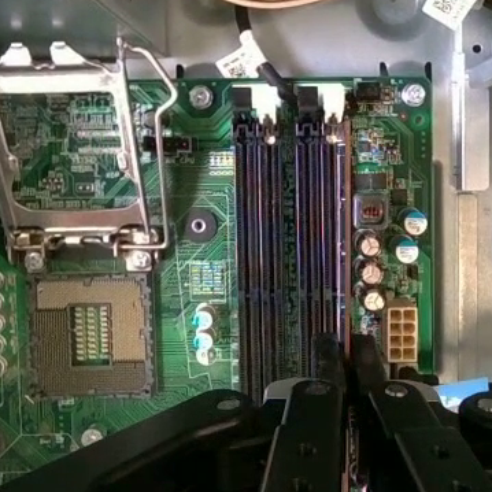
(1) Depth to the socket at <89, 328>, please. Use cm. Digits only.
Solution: 18.3
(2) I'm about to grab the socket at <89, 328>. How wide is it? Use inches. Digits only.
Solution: 1.5
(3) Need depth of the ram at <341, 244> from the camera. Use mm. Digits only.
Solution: 176
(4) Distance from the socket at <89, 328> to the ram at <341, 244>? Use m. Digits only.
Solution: 0.090
